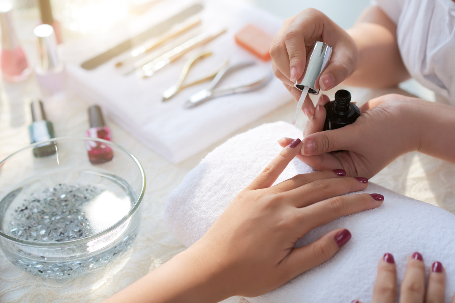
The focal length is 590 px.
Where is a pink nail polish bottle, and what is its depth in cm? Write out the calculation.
Position in the image: (100, 133)
Edges: (94, 105), (100, 163)
Apparent size = sqrt((100 - 94)^2 + (163 - 105)^2) = 58 px
Real size ≈ 6.1 cm
Depth = focal length * real size / apparent size = 590 * 6.1 / 58 = 62.1 cm
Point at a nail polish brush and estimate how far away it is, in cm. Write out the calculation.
Position in the image: (312, 72)
Edges: (292, 123), (323, 42)
Apparent size = sqrt((323 - 292)^2 + (123 - 42)^2) = 87 px
Real size ≈ 7.1 cm
Depth = focal length * real size / apparent size = 590 * 7.1 / 87 = 48.1 cm
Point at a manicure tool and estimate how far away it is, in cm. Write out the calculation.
Position in the image: (141, 37)
Edges: (82, 67), (201, 5)
Apparent size = sqrt((201 - 82)^2 + (67 - 5)^2) = 134 px
Real size ≈ 16.4 cm
Depth = focal length * real size / apparent size = 590 * 16.4 / 134 = 72.2 cm
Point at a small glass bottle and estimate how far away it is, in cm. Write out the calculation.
Position in the image: (48, 61)
Edges: (43, 24), (53, 94)
Apparent size = sqrt((53 - 43)^2 + (94 - 24)^2) = 71 px
Real size ≈ 8.1 cm
Depth = focal length * real size / apparent size = 590 * 8.1 / 71 = 67.3 cm
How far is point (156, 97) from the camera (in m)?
0.652
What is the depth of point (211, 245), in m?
0.464
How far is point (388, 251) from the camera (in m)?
0.447
